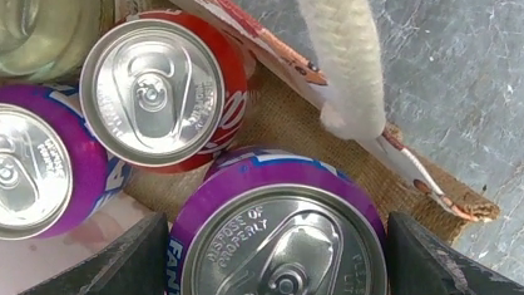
Find the distance between the green-capped bottle at (15, 1) and the purple Fanta can at (23, 171). A rough figure will do. Answer: roughly 6cm
Ignore everything else; how wide is the red can at (162, 79)? A rough figure will do. Answer: roughly 6cm
